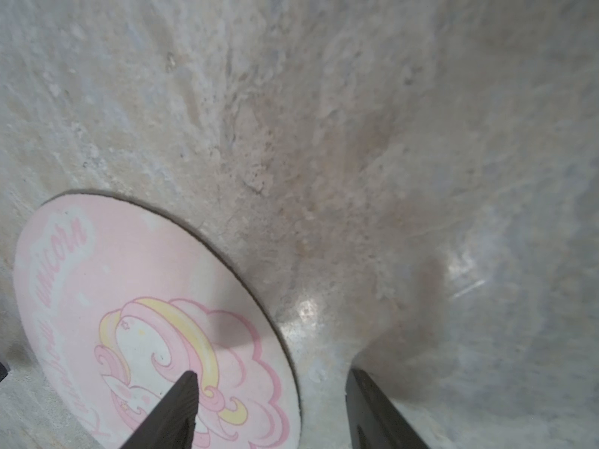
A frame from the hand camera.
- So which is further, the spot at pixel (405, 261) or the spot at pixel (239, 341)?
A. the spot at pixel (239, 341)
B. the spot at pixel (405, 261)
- A. the spot at pixel (239, 341)
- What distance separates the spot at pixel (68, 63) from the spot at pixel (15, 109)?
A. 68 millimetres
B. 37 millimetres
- B. 37 millimetres
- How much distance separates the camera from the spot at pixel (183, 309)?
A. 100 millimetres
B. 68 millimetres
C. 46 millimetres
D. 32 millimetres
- A. 100 millimetres
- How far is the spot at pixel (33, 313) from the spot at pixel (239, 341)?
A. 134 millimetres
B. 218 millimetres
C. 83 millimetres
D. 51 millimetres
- A. 134 millimetres
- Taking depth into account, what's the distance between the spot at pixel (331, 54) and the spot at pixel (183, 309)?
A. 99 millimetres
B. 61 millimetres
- A. 99 millimetres
